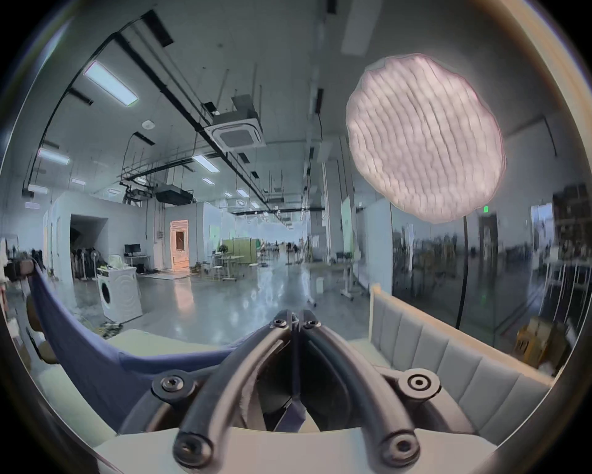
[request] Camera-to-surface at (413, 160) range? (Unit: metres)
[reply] 0.69m
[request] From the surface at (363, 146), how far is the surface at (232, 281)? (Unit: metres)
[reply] 5.48m
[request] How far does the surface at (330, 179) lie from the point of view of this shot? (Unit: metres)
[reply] 6.28m
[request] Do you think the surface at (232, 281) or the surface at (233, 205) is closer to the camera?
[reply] the surface at (232, 281)
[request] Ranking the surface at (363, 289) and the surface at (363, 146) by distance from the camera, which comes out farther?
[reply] the surface at (363, 289)
